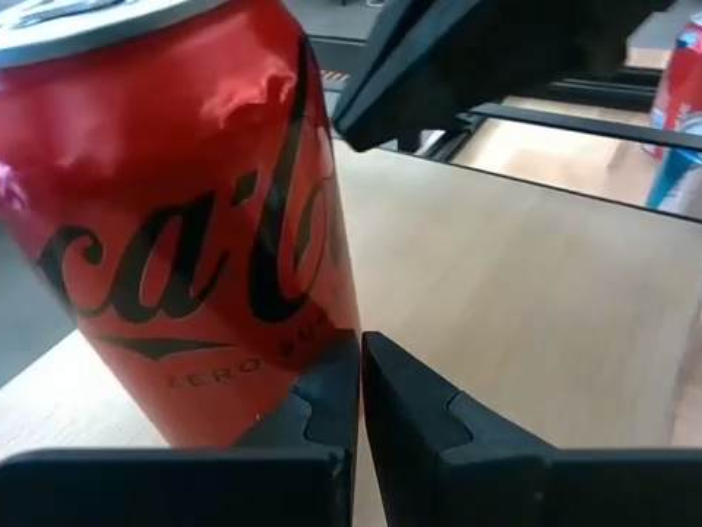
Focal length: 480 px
Operator: closer to camera: the can at (167, 220) or the surface at (528, 300)?
Robot: The can at (167, 220).
Operator: Camera-to-surface at (436, 415) range in centimeters? Write numbers in words.
Robot: Seven centimetres.
Operator: The surface at (695, 185): more than 18 centimetres from the lens or not? Write 1 for yes and 0 for no.
Robot: 1
